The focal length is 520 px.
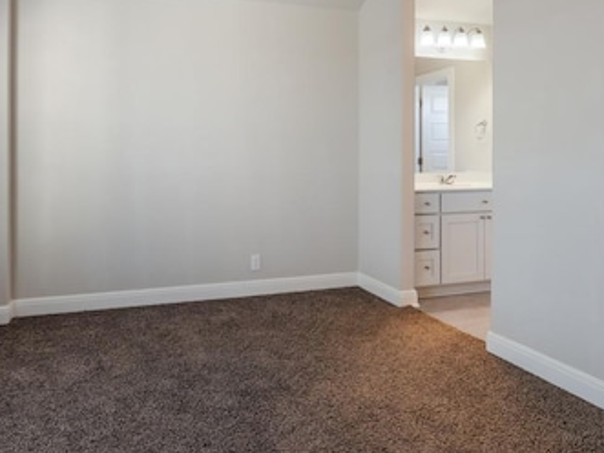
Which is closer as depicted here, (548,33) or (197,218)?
(548,33)

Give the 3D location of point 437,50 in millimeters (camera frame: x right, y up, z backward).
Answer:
(1233, 1631, -4734)

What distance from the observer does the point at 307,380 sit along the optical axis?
2714 mm

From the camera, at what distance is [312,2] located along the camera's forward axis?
401 centimetres

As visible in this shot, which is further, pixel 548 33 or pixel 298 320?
pixel 298 320

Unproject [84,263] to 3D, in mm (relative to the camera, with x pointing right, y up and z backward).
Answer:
(-1553, -256, -3681)

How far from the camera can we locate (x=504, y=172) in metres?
2.94

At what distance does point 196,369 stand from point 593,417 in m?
1.83

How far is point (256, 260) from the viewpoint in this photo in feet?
13.7

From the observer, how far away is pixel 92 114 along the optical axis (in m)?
3.56

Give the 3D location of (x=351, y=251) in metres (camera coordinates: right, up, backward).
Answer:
(0.40, -0.19, -4.46)

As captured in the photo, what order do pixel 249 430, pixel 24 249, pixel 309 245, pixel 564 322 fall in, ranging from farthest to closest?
pixel 309 245
pixel 24 249
pixel 564 322
pixel 249 430

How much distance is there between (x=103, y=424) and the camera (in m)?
2.25

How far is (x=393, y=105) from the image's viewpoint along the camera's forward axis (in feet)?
12.5

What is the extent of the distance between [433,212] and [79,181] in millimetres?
2659

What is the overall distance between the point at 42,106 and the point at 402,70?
8.33 feet

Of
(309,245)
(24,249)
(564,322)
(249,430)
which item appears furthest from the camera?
(309,245)

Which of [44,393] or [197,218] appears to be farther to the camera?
[197,218]

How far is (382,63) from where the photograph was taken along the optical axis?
3.94 metres

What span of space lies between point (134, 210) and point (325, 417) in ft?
7.04

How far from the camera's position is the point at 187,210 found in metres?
3.92

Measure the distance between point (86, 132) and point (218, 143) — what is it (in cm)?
96

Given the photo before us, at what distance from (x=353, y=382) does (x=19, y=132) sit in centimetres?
268
